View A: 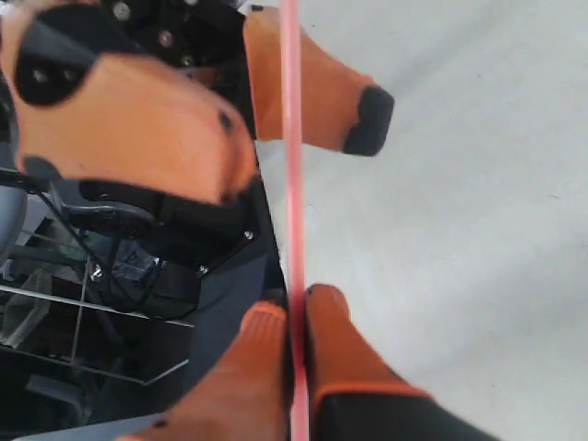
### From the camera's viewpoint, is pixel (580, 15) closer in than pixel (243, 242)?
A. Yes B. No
A

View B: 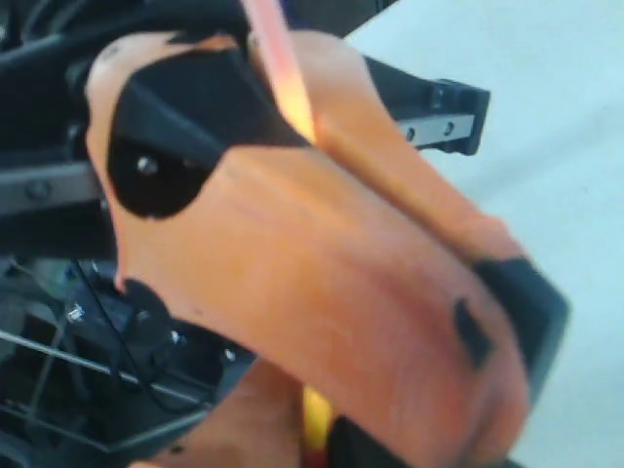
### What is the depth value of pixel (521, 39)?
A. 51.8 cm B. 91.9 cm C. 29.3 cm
A

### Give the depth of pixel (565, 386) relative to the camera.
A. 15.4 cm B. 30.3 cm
B

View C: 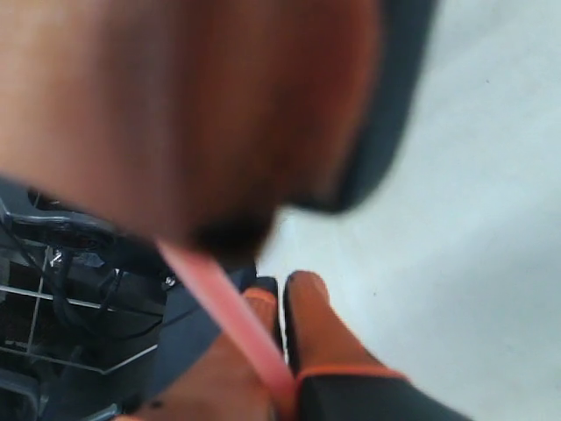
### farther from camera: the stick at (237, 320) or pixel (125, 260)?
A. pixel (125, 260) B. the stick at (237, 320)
A

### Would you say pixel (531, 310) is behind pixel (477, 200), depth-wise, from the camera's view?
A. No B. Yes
A

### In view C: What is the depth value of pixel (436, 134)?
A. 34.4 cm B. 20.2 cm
A

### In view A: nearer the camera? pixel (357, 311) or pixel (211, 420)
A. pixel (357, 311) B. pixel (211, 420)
B

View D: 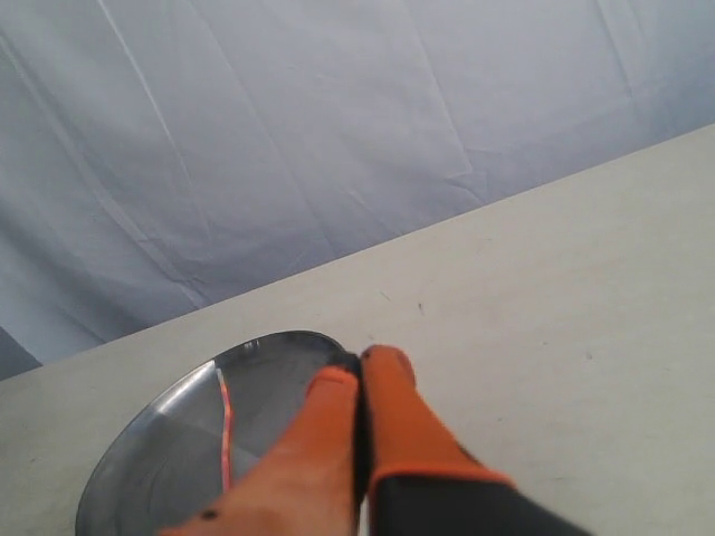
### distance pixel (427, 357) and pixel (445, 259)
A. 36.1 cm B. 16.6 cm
B

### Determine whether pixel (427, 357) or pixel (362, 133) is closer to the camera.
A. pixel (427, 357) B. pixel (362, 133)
A

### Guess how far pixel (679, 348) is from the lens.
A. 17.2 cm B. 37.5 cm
B

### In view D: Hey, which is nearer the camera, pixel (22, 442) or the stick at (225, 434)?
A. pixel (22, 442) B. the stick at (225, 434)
B

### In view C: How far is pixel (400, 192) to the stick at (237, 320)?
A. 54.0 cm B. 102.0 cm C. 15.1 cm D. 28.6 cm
D

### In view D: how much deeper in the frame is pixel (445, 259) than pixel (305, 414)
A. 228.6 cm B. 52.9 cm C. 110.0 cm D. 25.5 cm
B

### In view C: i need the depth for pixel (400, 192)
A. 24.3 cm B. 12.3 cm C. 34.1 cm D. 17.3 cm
C

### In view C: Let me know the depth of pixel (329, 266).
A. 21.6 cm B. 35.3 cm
B

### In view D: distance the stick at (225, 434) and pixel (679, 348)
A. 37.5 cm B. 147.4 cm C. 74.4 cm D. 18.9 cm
A

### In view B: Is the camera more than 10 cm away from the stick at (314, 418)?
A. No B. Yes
A

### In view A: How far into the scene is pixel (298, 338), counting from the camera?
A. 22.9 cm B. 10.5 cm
B

